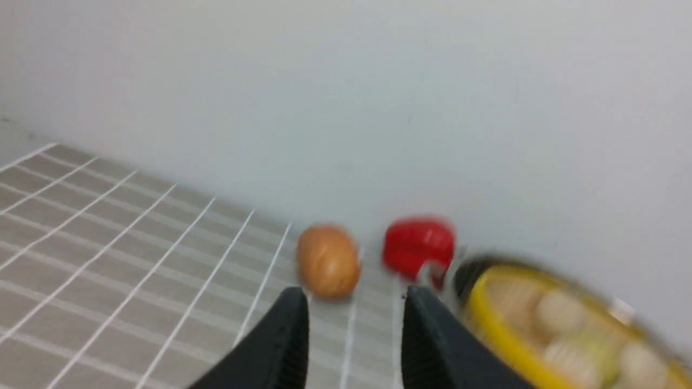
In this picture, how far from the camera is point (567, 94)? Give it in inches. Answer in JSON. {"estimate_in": 17.8}
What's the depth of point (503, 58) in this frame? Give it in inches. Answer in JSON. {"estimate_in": 17.6}
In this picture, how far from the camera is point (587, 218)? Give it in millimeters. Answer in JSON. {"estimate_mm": 503}
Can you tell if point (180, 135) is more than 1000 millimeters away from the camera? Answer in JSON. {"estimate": false}
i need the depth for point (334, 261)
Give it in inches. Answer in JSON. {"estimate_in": 17.6}
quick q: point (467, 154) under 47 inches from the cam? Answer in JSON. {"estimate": true}
